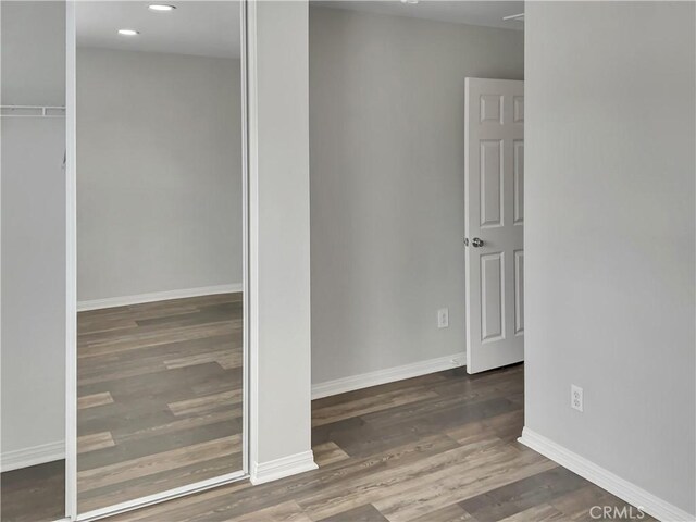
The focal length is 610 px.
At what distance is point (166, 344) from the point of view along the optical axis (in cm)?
271

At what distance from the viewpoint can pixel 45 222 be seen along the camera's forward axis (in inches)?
102

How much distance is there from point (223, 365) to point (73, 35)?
4.99 ft

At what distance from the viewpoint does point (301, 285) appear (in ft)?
9.37

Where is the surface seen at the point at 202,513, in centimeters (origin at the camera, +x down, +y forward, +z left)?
(105, 252, 60)

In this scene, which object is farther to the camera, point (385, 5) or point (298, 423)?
point (385, 5)

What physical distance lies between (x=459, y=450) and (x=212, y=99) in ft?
6.80

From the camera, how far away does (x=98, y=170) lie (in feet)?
8.07

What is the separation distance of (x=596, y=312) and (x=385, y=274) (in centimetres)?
154

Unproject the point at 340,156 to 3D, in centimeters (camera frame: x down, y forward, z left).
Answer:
(-65, 373, 4)

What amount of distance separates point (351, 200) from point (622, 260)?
171 cm

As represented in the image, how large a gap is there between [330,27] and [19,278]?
87.7 inches

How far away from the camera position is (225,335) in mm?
2791

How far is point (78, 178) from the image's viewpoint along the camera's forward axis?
2.42 metres

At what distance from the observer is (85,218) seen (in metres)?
2.45

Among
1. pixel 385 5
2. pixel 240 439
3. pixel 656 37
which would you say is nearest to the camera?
pixel 656 37

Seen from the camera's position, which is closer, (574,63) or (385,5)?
(574,63)

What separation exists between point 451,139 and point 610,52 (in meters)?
1.64

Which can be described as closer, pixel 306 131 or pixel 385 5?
pixel 306 131

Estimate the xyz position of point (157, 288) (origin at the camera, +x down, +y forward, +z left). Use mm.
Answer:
(120, 2633, 829)

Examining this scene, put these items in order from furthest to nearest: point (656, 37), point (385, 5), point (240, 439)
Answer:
1. point (385, 5)
2. point (240, 439)
3. point (656, 37)

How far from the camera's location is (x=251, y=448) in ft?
9.23

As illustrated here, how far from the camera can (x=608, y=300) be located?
8.73ft
